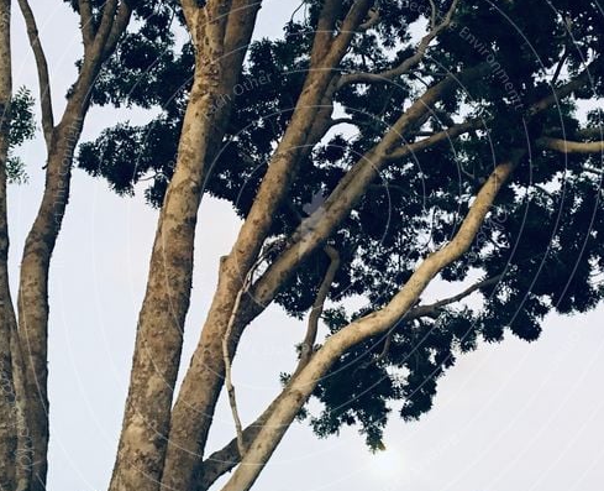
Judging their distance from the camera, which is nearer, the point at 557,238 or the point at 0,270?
the point at 0,270

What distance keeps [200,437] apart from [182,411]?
1.27ft

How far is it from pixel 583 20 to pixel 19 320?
8.08 metres

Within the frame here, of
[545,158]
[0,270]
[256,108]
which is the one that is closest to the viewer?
[0,270]

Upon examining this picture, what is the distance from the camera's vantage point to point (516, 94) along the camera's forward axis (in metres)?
14.1

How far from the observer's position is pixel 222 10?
14565mm

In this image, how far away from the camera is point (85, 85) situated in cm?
1632

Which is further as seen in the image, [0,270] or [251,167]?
[251,167]

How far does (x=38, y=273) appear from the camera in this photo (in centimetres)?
1510

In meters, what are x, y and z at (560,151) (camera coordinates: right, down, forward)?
(3.26, -1.19, 14.50)

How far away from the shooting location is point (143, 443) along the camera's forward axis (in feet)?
43.3

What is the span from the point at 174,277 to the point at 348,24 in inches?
177

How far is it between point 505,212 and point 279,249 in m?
4.48

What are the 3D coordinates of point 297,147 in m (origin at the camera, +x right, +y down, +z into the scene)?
(-0.06, -1.27, 14.92)

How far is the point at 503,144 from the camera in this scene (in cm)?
1423

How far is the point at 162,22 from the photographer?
19609 mm

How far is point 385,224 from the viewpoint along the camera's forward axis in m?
19.3

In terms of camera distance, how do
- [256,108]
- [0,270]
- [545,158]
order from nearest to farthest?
[0,270] → [545,158] → [256,108]

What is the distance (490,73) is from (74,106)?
19.1ft

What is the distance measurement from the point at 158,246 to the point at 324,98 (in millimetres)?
3172

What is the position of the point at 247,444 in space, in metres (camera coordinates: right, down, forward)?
(-0.66, 2.40, 13.83)

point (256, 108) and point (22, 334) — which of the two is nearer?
point (22, 334)

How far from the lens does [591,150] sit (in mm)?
14001
